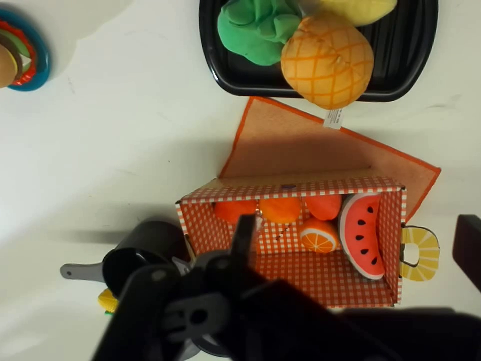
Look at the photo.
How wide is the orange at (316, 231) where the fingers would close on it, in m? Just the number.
0.057
